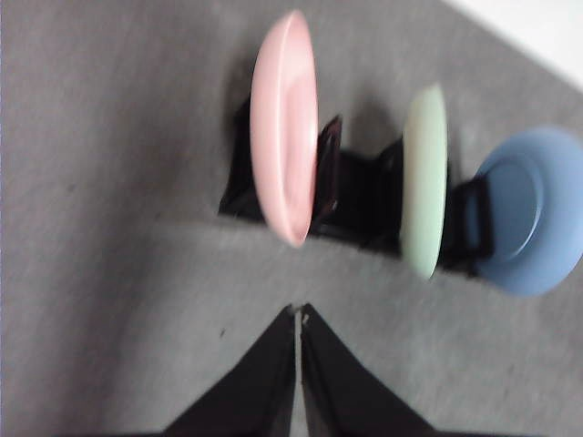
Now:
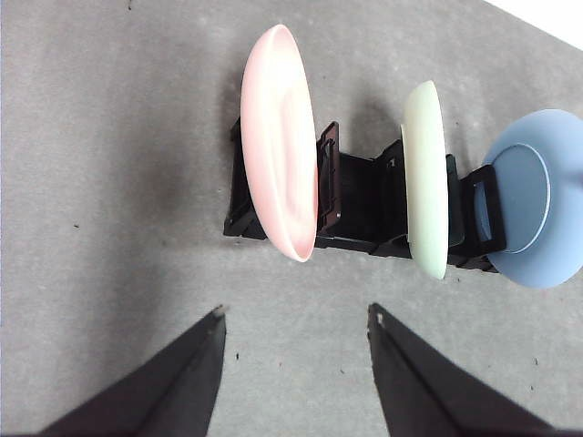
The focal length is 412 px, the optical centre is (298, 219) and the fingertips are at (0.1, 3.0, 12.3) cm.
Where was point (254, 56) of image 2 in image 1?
[269, 42]
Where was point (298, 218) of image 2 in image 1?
[294, 204]
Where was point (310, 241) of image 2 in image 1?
[304, 228]
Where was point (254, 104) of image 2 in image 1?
[264, 89]
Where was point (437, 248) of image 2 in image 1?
[429, 249]
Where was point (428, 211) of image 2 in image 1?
[424, 209]
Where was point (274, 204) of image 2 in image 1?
[277, 182]
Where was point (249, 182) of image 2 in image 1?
[253, 161]
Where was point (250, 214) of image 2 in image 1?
[248, 196]
